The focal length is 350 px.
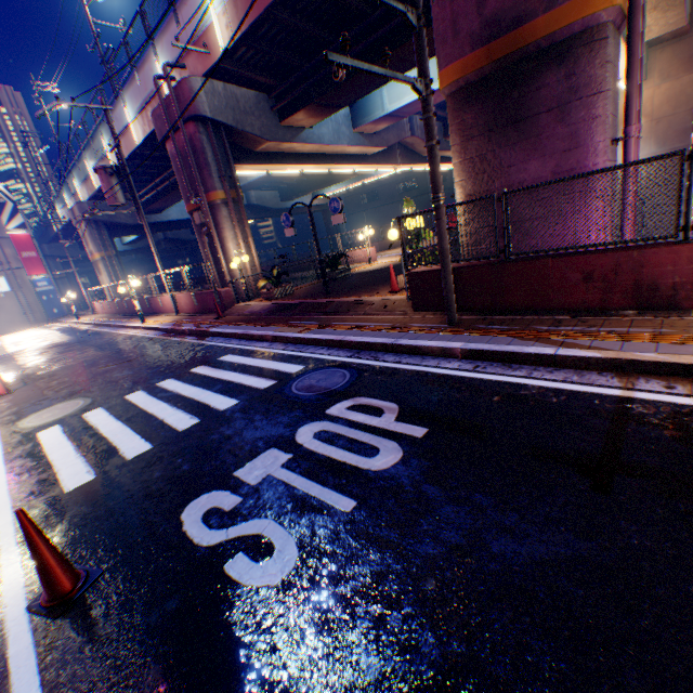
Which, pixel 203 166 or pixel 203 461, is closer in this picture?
pixel 203 461

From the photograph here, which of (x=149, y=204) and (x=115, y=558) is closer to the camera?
(x=115, y=558)

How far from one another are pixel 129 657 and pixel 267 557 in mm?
1004

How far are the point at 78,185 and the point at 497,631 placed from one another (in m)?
39.3

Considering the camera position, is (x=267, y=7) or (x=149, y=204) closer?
(x=267, y=7)

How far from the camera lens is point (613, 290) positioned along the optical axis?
5688 millimetres

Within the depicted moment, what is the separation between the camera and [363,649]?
80.2 inches

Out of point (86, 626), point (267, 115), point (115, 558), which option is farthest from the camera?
point (267, 115)

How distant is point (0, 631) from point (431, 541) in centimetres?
335

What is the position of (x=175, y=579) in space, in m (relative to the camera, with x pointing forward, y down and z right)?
(2.76, 1.86, -1.36)

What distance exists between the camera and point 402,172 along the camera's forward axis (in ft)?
175

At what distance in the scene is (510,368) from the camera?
5.05 meters

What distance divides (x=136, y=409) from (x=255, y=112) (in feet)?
49.2

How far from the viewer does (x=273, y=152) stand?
18078mm

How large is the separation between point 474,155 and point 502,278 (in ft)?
10.5

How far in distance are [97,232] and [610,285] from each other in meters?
36.6

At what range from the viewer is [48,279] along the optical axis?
38.2 meters

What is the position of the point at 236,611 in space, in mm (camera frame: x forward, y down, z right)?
(2414, 1844, -766)

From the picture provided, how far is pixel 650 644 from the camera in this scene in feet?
5.88

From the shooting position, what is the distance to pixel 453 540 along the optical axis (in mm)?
2594

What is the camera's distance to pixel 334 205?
11398 millimetres

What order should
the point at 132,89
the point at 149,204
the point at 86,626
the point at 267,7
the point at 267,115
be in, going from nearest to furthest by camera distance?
the point at 86,626, the point at 267,7, the point at 267,115, the point at 132,89, the point at 149,204

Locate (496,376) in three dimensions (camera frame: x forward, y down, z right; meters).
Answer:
(4.95, 0.43, 2.14)
